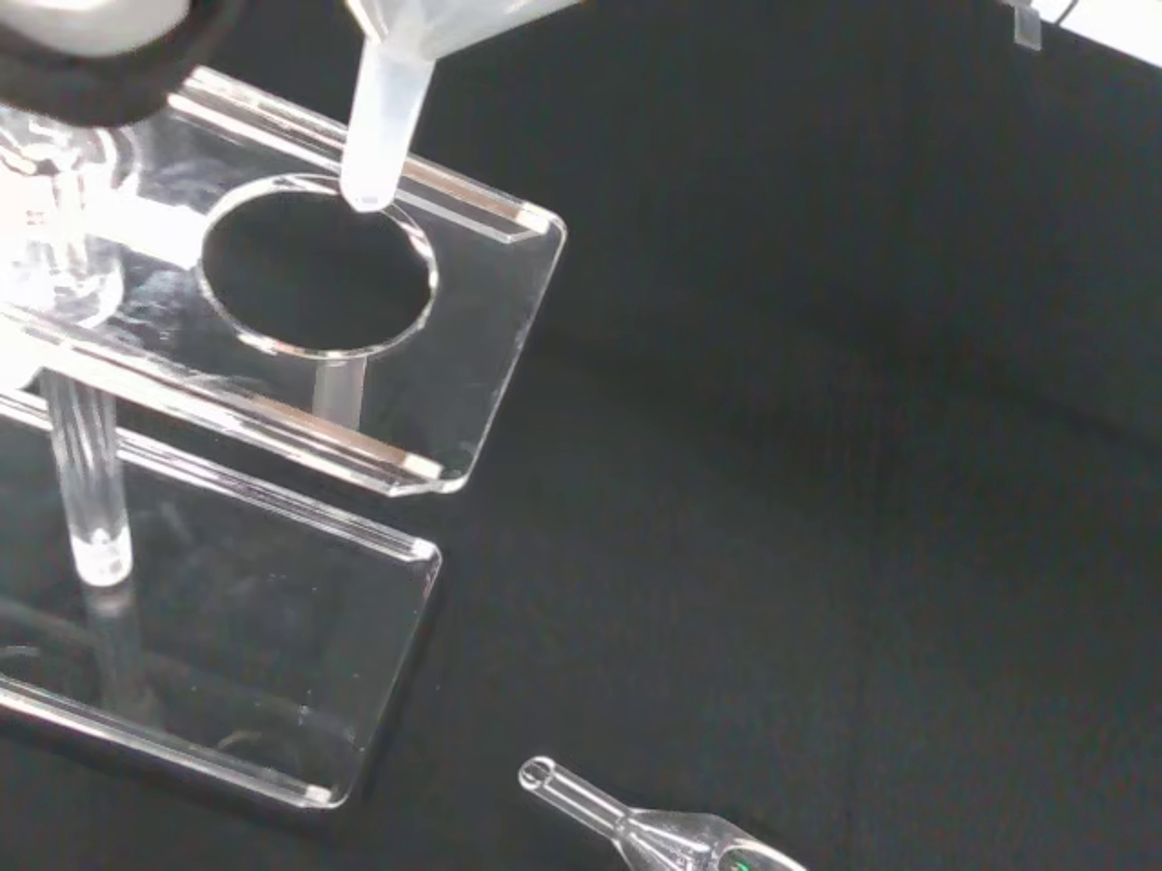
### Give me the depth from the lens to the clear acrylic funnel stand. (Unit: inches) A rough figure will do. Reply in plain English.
Approximately 14 in.

